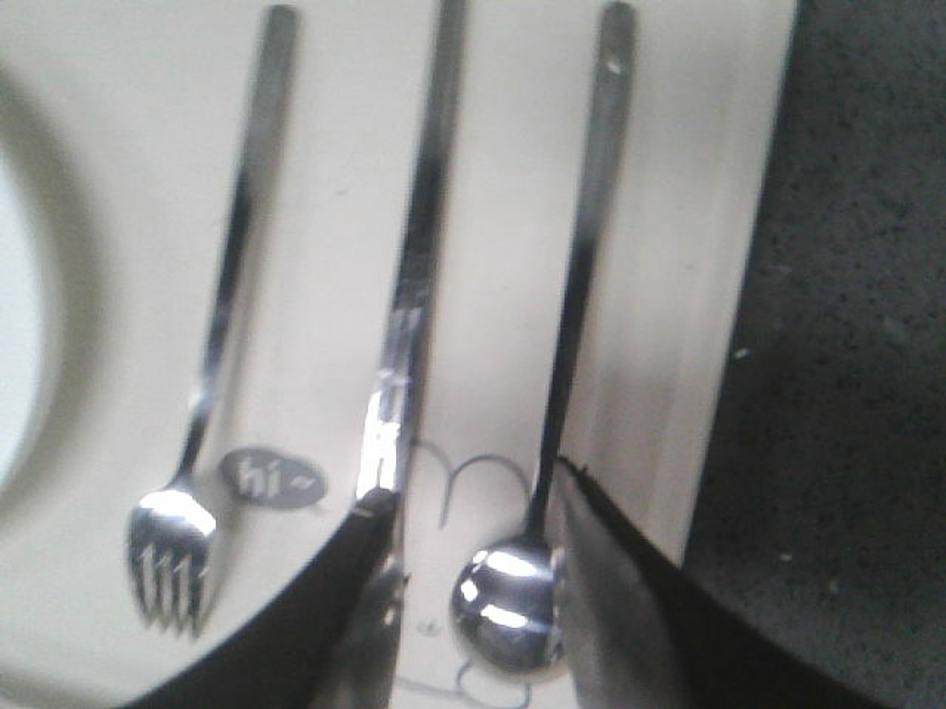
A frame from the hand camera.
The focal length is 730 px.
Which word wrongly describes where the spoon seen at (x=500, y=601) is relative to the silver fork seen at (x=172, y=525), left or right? left
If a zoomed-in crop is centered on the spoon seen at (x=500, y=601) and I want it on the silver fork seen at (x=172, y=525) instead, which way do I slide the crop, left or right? left
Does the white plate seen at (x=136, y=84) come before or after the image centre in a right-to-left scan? after
